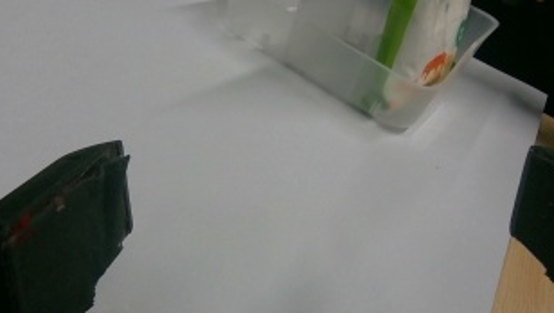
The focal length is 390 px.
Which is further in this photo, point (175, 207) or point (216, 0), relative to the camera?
point (216, 0)

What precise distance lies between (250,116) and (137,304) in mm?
163

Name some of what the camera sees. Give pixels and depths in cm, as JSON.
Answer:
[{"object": "bag", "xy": [428, 9], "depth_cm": 29.1}]

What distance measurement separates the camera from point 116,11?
36.4 cm

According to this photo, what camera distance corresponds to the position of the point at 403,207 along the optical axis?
26.9 centimetres

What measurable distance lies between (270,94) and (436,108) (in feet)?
0.59

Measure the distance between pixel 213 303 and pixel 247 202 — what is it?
0.217 feet

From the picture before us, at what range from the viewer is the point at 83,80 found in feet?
0.91

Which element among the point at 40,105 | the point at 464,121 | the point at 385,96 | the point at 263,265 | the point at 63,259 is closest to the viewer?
the point at 63,259

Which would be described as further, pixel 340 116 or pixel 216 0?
pixel 216 0

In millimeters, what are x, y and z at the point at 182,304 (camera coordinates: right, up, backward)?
(-43, -67, -180)

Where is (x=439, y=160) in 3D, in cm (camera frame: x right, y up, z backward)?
(13.6, -0.4, -32.3)

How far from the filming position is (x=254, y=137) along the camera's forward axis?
28.1cm

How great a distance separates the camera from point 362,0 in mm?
428

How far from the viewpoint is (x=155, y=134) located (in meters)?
0.26

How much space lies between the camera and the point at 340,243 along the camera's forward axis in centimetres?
23.1

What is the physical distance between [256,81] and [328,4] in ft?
0.40

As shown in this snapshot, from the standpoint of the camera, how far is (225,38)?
0.38 m
